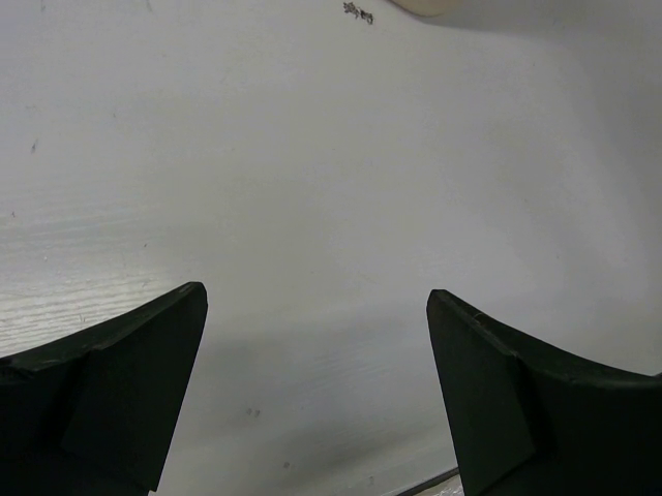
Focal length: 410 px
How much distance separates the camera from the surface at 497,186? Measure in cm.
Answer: I'd say 37.2 cm.
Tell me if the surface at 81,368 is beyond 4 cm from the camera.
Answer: yes
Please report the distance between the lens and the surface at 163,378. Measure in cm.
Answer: Close to 11.6 cm.
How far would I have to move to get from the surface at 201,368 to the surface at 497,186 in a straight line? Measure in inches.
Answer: My estimate is 11.6 in.
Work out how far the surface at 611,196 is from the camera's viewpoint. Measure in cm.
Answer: The surface at 611,196 sits about 43.1 cm away.
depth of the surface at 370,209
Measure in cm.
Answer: Somewhere near 31.7 cm.
